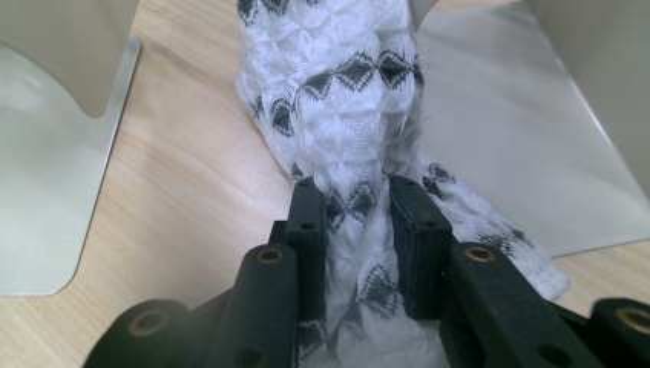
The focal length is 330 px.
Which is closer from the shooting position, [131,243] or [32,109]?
[131,243]

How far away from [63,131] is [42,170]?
2.2 cm

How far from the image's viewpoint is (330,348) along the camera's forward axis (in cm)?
8.2

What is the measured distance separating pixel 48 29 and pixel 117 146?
57 millimetres

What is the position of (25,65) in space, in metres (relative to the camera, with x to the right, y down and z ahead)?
(-0.162, -0.064, 0.180)

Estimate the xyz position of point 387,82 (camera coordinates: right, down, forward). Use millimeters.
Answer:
(17, -27, 90)

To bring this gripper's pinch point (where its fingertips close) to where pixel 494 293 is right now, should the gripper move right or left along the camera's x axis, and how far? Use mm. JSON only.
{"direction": "right", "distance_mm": 21}

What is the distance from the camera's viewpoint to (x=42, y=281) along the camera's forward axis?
133 millimetres

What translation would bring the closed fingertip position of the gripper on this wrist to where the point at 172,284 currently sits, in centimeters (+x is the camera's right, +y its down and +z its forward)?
(-6.8, 3.3, 1.8)

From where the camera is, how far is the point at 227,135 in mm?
157

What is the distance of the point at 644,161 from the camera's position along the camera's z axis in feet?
0.440

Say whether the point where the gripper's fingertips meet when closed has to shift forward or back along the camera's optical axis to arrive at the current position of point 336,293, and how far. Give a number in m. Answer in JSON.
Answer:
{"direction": "back", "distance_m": 0.029}

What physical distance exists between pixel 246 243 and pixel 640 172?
165 millimetres

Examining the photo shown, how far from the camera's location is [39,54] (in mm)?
107

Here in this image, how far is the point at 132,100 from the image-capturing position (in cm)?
16.8

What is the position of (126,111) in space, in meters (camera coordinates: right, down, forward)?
(-0.099, -0.036, 0.165)

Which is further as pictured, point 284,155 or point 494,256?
point 284,155

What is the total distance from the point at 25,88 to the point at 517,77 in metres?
0.252

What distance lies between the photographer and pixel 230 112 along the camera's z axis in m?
0.162

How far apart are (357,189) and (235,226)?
0.232 ft

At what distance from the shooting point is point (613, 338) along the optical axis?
53 mm

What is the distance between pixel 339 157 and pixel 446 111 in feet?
0.299

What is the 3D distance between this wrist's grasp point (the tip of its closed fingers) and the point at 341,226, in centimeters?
2.5

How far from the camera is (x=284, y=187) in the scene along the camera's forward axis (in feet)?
0.476

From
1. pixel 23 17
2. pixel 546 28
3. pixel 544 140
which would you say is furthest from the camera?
pixel 546 28

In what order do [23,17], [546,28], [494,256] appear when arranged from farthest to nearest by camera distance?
[546,28], [23,17], [494,256]

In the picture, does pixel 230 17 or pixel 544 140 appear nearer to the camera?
pixel 544 140
